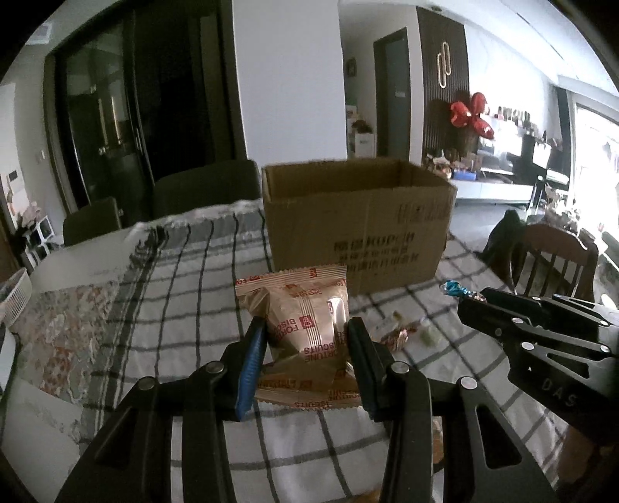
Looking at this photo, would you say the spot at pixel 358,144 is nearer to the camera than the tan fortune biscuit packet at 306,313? no
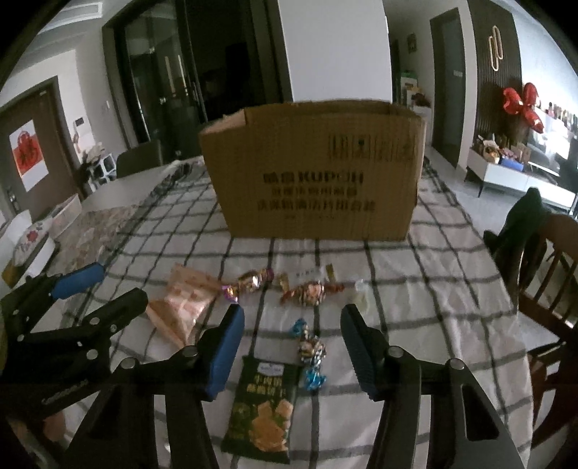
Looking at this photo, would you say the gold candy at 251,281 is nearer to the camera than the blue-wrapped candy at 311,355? no
